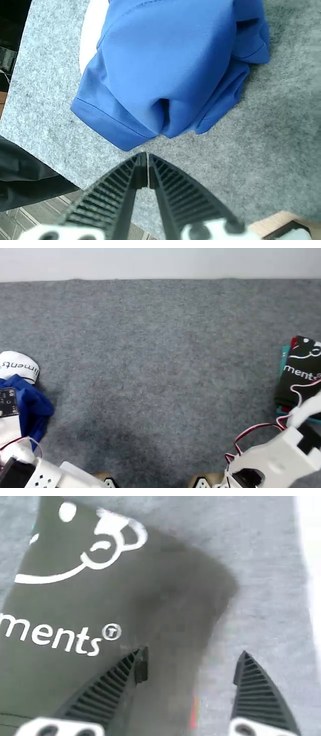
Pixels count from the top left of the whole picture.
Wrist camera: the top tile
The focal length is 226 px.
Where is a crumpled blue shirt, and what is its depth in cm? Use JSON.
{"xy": [170, 65], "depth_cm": 13.9}
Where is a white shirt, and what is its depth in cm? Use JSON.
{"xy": [93, 35], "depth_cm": 20.7}
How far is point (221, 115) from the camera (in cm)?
21.8
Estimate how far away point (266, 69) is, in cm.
21.2
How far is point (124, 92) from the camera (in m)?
0.169
